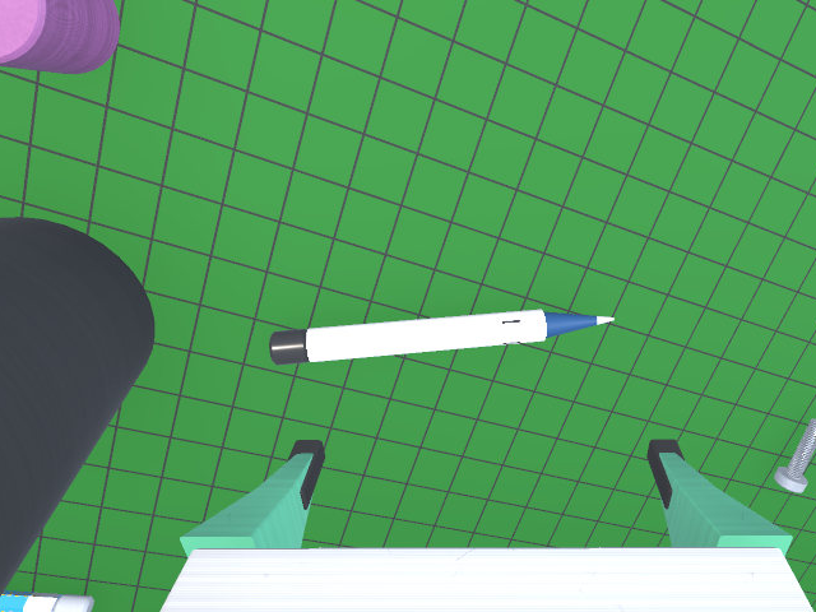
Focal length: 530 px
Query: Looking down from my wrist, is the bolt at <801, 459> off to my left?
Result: no
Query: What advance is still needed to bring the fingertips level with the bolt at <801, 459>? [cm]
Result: 3.8
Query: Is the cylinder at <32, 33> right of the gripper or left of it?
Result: left
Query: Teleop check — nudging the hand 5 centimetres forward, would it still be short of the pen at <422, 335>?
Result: no
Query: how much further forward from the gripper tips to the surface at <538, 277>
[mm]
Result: 42
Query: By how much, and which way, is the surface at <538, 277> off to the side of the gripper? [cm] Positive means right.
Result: +1.8
